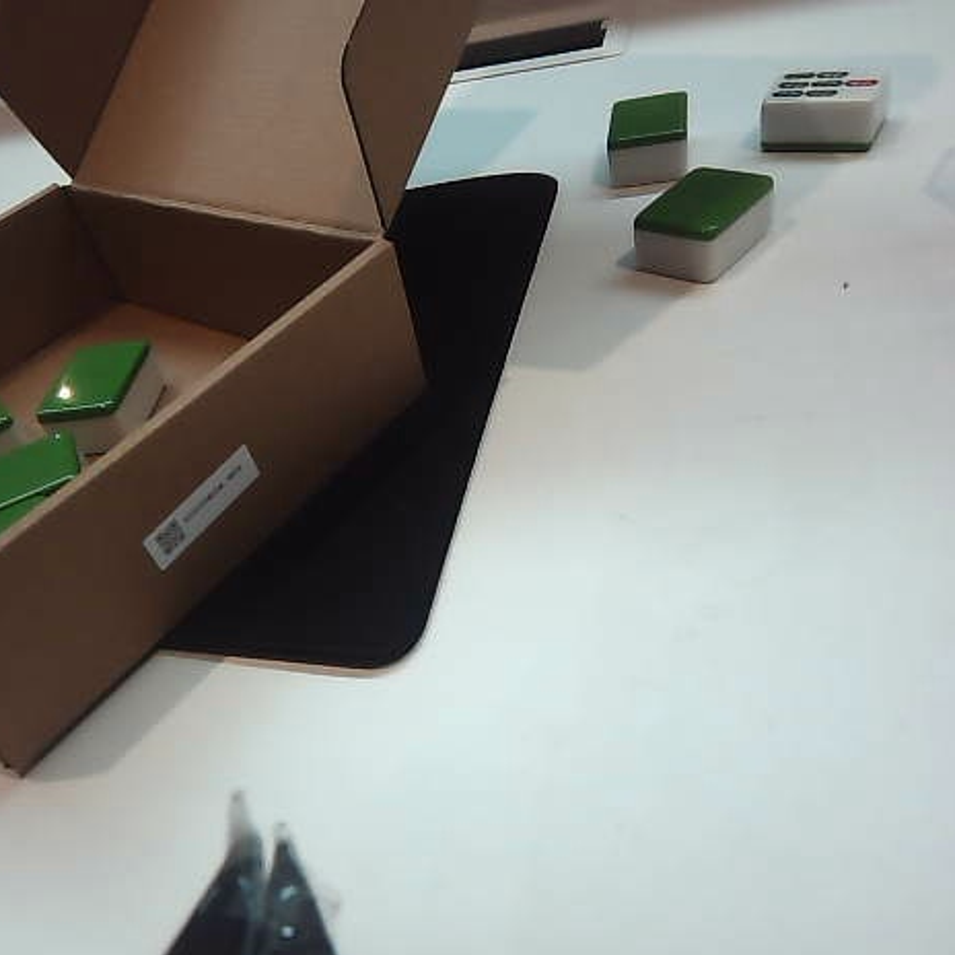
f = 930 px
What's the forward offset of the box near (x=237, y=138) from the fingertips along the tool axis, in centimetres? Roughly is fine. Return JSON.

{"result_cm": 33}

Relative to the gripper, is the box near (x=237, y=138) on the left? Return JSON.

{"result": true}

